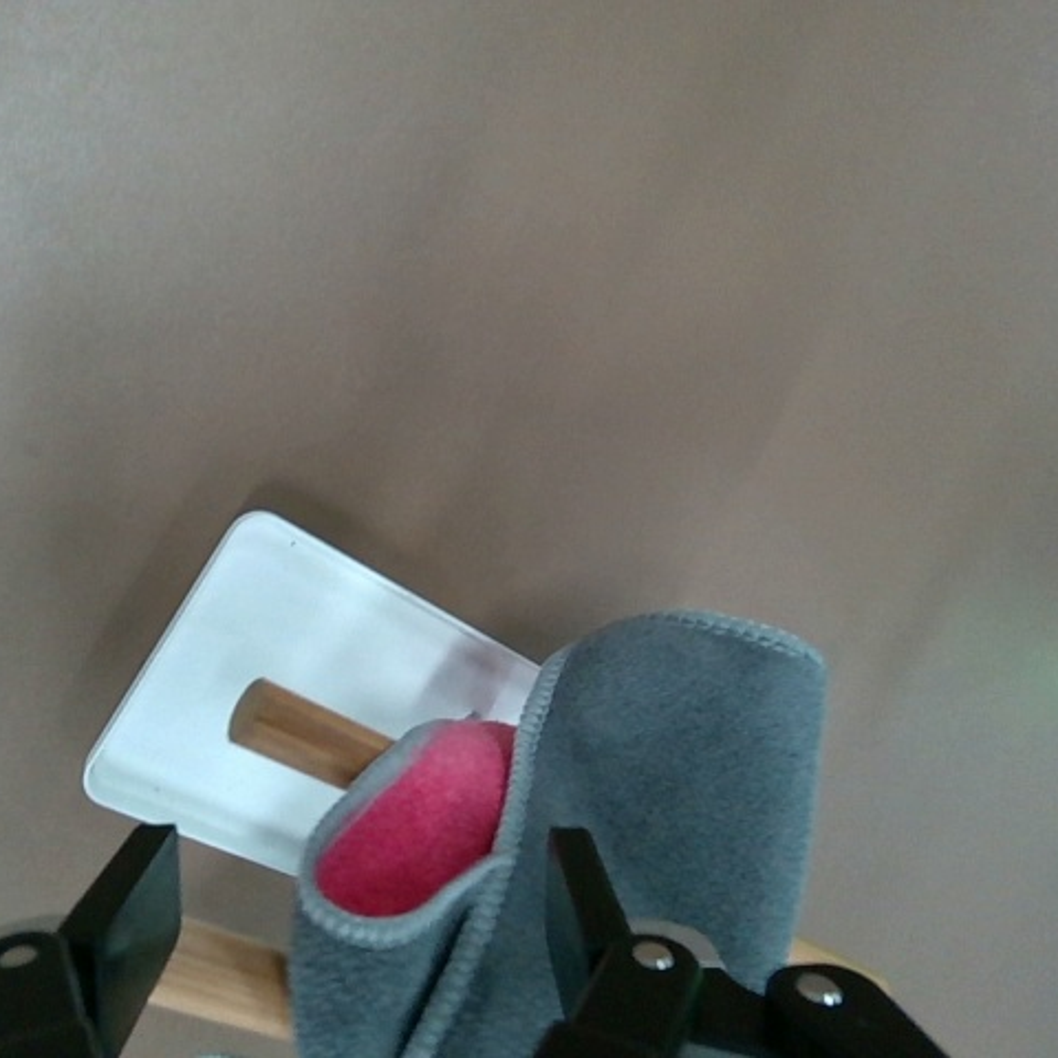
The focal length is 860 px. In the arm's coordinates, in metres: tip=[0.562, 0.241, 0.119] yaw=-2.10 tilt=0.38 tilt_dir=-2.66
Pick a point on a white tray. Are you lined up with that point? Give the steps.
White tray: at (283, 607)
Spot straight below the gripper: (365, 861)
Gap right in the picture: about 0.007 m, ignoring height (the point only appears left of the landing spot because of the viewpoint)
Gap up in the picture: about 0.009 m
Picture right, in the arm's axes = (cos(yaw), sin(yaw)) = (cos(-2.10), sin(-2.10)) = (-0.505, -0.863)
Picture up, in the arm's axes = (-sin(yaw), cos(yaw)) = (0.863, -0.505)
Move = gap right * picture right + gap up * picture up = 0.007 * (-0.505, -0.863) + 0.009 * (0.863, -0.505) = (0.004, -0.011) m
Goal = tip + move = (0.562, 0.241) + (0.004, -0.011) = (0.566, 0.230) m
Distance to move = sqrt(0.004^2 + (-0.011)^2) = 0.012 m
Lined up (within 0.02 m)? 0.012 < 0.02, so yes
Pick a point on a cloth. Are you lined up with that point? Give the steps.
Cloth: at (668, 728)
Spot straight below the gripper: (365, 861)
Gap right in the picture: about 0.069 m
Gap up in the picture: about 0.013 m
Picture right, in the arm's axes = (cos(yaw), sin(yaw)) = (cos(-2.10), sin(-2.10)) = (-0.505, -0.863)
Picture up, in the arm's axes = (-sin(yaw), cos(yaw)) = (0.863, -0.505)
Move = gap right * picture right + gap up * picture up = 0.069 * (-0.505, -0.863) + 0.013 * (0.863, -0.505) = (-0.024, -0.066) m
Goal = tip + move = (0.562, 0.241) + (-0.024, -0.066) = (0.538, 0.175) m
Distance to move = sqrt((-0.024)^2 + (-0.066)^2) = 0.070 m
Lined up (within 0.02 m)? 0.070 >= 0.02, so no
